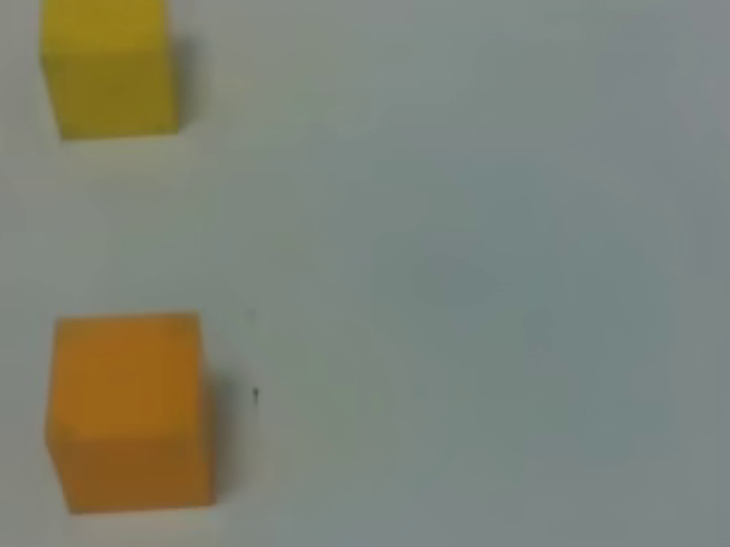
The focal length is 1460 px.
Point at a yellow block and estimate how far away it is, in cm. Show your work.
Pixel: (107, 46)
Edge pixels: (41, 57), (171, 49)
Apparent span = √((171 - 41)² + (57 - 49)²) = 130 px
True span ≈ 4.1 cm
Depth = focal length · true span / apparent span = 1460 · 4.1 / 130 = 46.0 cm
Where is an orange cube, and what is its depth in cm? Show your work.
Pixel: (126, 420)
Edge pixels: (122, 316), (132, 508)
Apparent span = √((132 - 122)² + (508 - 316)²) = 192 px
True span ≈ 5.4 cm
Depth = focal length · true span / apparent span = 1460 · 5.4 / 192 = 41.1 cm
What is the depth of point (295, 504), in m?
0.416
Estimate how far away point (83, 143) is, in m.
0.507
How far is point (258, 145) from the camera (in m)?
0.507
